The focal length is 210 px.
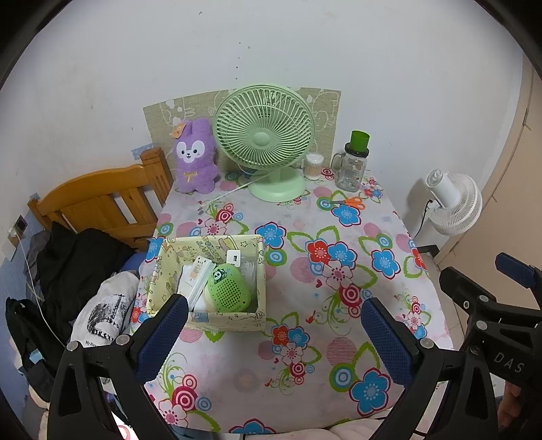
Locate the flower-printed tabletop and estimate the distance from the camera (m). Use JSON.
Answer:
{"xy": [339, 237], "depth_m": 0.501}

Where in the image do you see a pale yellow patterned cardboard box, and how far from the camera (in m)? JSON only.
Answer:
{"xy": [210, 318], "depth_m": 0.284}

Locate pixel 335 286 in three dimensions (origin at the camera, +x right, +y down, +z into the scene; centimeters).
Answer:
(13.3, 10.6, 41.9)

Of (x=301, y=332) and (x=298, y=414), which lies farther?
(x=301, y=332)

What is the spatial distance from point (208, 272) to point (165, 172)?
1.437ft

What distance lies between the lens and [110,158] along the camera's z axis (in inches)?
21.83

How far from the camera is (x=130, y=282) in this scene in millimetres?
587

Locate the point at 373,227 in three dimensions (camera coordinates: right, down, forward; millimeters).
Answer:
(274, -24, 521)

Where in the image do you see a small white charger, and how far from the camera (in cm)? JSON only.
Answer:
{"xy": [234, 257], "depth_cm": 38.4}

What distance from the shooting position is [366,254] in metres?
0.467

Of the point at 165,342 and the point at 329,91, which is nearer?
the point at 165,342

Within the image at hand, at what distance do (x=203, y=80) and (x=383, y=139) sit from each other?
63.2cm

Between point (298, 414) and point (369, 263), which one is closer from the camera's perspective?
point (298, 414)

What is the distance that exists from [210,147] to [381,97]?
56.9cm

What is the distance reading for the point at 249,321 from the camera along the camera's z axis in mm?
300

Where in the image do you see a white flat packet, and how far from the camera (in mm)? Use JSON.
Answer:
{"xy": [195, 281], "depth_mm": 357}

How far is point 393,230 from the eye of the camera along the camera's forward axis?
51.5 centimetres

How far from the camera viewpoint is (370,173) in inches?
27.28

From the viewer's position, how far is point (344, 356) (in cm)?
32.3

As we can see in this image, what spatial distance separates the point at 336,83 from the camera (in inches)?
18.59

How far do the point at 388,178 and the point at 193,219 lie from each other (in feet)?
2.524
